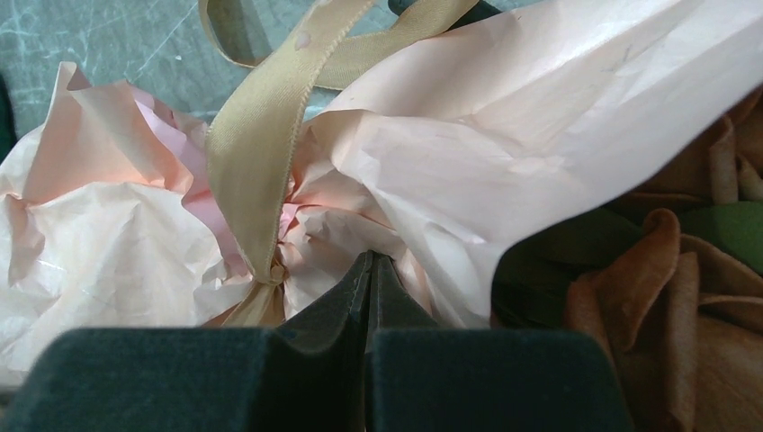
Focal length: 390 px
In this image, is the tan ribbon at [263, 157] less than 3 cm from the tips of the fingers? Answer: No
